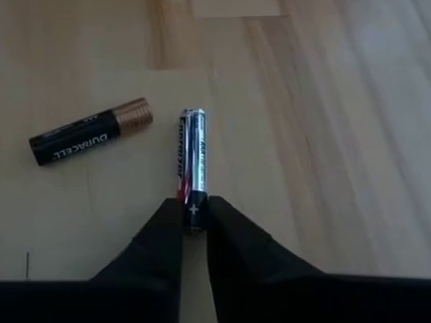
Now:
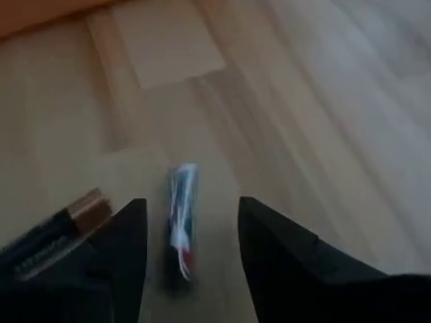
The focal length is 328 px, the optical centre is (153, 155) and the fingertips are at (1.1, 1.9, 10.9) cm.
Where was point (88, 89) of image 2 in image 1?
[141, 6]
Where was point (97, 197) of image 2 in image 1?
[143, 107]
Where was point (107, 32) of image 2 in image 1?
out of view
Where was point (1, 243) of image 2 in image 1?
[43, 129]
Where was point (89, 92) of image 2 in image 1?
[142, 12]
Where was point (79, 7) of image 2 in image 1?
out of view
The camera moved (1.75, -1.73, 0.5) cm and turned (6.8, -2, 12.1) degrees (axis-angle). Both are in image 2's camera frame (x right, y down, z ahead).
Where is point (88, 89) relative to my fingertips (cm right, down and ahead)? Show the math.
Same point in image 1: (141, 6)
Lens distortion: small
Without the rotation = (141, 6) rotated by (-6.8, 2, -12.1) degrees = (127, 55)
Disparity in x = 127 - 88 = 39 px
Pixels from centre = 127 - 153 = -26 px
Depth = (focal length × move right - pixels from centre × move ahead) / disparity = (328 × 1.75 - (-26) × 0.5) / 39 = (574 - (-13)) / 39 = 587 / 39 = 15.1 cm
Right of the camera = (x - centre x) × depth / focal length = (88 - 153) × 15.1 / 328 = -3.0 cm
Down from the camera = (y - centre y) × depth / focal length = (89 - 155) × 15.1 / 328 = -3.0 cm
From the fingertips = (right, down, depth) - fingertips = (-3.0, -3.0, 15.1) - (1.1, 1.9, 10.9) = (-4.1, -4.9, 4.2) cm
Between the fingers? no
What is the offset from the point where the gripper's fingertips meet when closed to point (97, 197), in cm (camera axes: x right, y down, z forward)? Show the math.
Same point in image 1: (143, 107)
Lens distortion: small
Without the rotation = (143, 107) rotated by (-6.8, 2, -12.1) degrees = (149, 148)
Disparity in x = 149 - 97 = 52 px
Pixels from centre = 149 - 153 = -4 px
Depth = (focal length × move right - pixels from centre × move ahead) / disparity = (328 × 1.75 - (-4) × 0.5) / 52 = (574 - (-2)) / 52 = 576 / 52 = 11.1 cm
Right of the camera = (x - centre x) × depth / focal length = (97 - 153) × 11.1 / 328 = -1.9 cm
Down from the camera = (y - centre y) × depth / focal length = (197 - 155) × 11.1 / 328 = 1.4 cm
From the fingertips = (right, down, depth) - fingertips = (-1.9, 1.4, 11.1) - (1.1, 1.9, 10.9) = (-3.0, -0.5, 0.2) cm
Between the fingers? maybe
